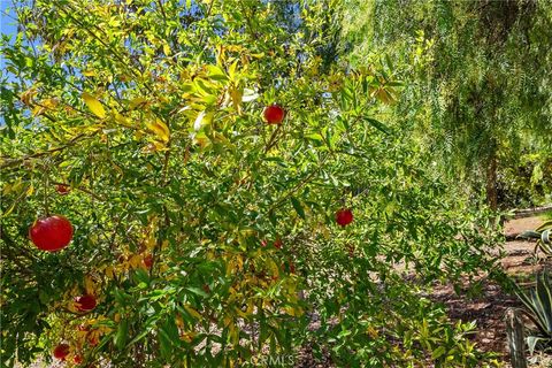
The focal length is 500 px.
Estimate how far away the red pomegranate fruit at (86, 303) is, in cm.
175.2
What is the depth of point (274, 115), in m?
1.433
